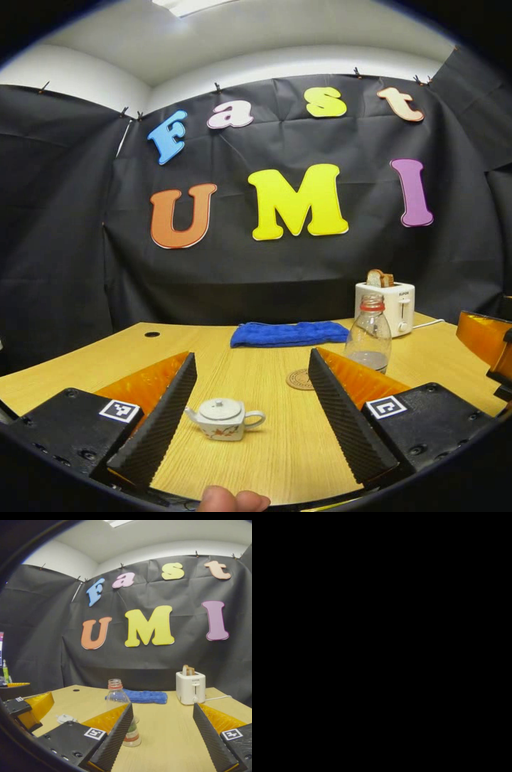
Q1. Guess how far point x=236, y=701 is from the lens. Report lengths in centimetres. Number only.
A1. 32.8

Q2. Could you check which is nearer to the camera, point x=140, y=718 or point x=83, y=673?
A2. point x=140, y=718

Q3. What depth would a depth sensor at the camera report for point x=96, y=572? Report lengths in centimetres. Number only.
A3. 164.7

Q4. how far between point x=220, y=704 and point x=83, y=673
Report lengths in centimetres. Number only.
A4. 109.2

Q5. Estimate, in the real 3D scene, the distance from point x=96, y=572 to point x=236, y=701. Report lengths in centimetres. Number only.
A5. 241.6

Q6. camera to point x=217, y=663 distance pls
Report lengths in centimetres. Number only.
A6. 57.6

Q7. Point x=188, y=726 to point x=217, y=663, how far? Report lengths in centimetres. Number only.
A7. 51.0

